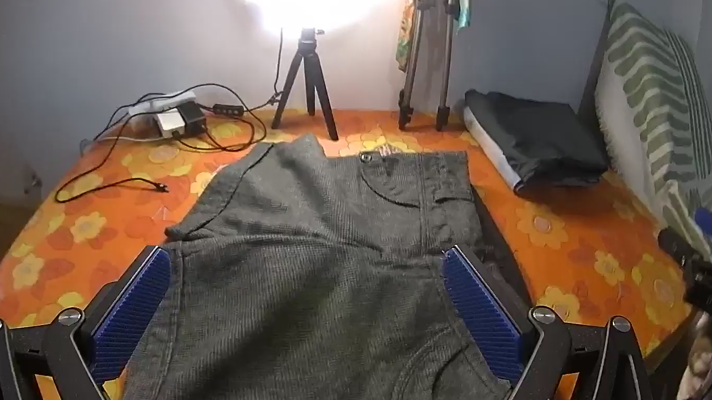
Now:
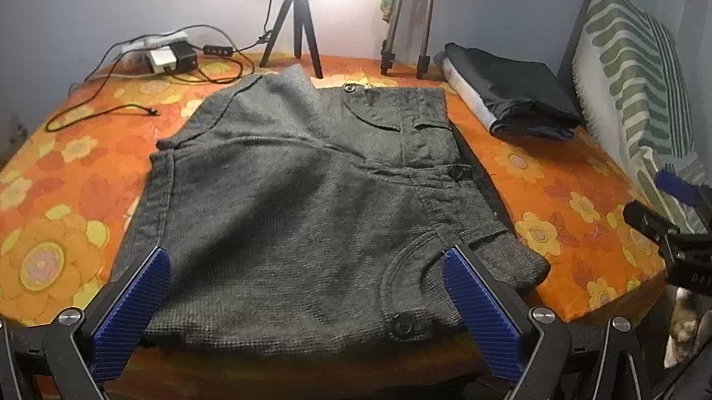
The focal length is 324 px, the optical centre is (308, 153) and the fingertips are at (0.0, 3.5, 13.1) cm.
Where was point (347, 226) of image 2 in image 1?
[361, 331]
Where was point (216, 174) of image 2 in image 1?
[226, 276]
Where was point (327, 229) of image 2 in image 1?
[340, 336]
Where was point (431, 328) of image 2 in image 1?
out of view
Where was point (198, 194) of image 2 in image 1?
[208, 297]
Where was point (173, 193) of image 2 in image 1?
[183, 294]
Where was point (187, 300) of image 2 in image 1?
out of view
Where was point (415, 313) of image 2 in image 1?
out of view
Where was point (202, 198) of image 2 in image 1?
[213, 302]
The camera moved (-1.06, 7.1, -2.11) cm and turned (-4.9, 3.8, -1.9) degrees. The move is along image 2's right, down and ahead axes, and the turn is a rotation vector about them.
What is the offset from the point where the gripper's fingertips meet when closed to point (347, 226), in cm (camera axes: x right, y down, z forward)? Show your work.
In image 1: (361, 331)
Lens distortion: too large to triangulate
Estimated depth ≈ 29.1 cm
Right of the camera ≈ 3.6 cm
Down from the camera ≈ 6.7 cm
Offset = (right, down, depth) - fingertips = (3.6, 6.7, 29.1) - (0.0, 3.5, 13.1) = (3.6, 3.2, 16.0) cm
Is that point where the fingertips would close? no
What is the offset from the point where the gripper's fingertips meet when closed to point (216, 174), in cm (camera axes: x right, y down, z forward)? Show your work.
In image 1: (226, 276)
Lens distortion: too large to triangulate
Estimated depth ≈ 31.6 cm
Right of the camera ≈ -9.3 cm
Down from the camera ≈ 2.1 cm
Offset = (right, down, depth) - fingertips = (-9.3, 2.1, 31.6) - (0.0, 3.5, 13.1) = (-9.3, -1.4, 18.5) cm
Is that point where the fingertips would close? no
